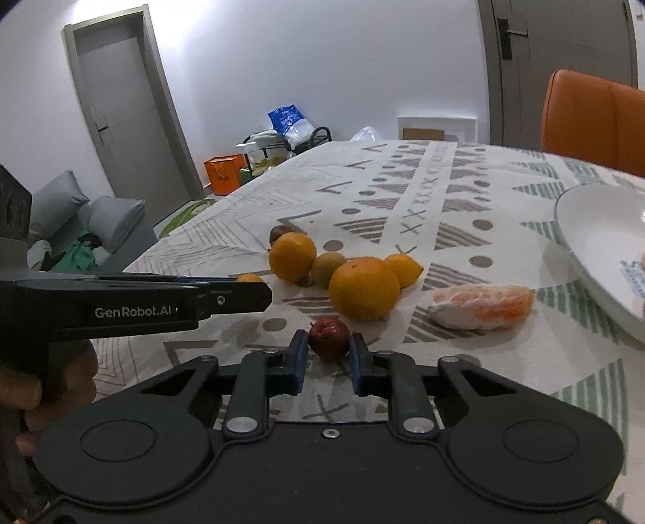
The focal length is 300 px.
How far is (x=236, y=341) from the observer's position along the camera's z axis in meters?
0.191

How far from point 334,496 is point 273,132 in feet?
6.696

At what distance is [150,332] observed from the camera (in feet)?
0.336

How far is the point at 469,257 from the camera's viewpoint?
0.215m

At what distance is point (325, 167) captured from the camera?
0.429 m

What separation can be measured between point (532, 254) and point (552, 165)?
0.239 m

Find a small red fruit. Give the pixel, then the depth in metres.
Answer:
(328, 336), 0.137 metres

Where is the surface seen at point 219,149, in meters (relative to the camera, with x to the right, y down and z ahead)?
(-0.978, -1.022, 2.372)

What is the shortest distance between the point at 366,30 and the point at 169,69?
1.746 m

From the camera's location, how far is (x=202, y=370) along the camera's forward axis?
7.9cm

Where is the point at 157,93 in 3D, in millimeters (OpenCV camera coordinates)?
(-1489, -1477, 1941)

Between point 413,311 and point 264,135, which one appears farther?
point 264,135

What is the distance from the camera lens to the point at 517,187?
0.282m

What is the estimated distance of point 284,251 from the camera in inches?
8.51

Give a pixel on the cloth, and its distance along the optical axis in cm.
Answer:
[403,193], 31.0 cm

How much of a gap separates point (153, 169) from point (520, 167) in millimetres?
2684

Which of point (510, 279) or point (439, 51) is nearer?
point (510, 279)

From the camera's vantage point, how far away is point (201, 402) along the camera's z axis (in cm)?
6.9
